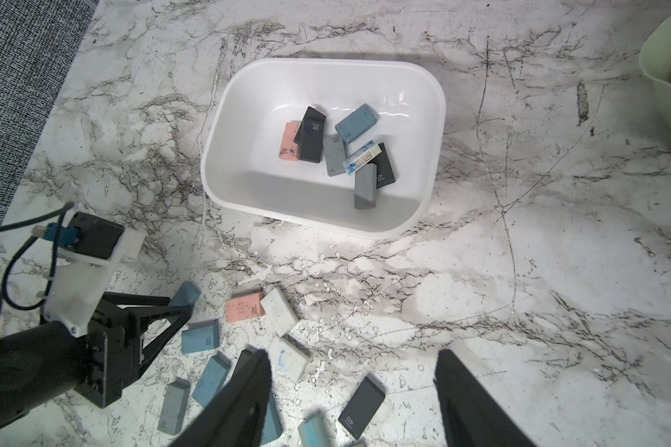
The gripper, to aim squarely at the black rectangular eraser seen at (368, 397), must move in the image down.
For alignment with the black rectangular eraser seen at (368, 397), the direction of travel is right.
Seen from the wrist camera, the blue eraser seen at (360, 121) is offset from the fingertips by four millimetres to the right.
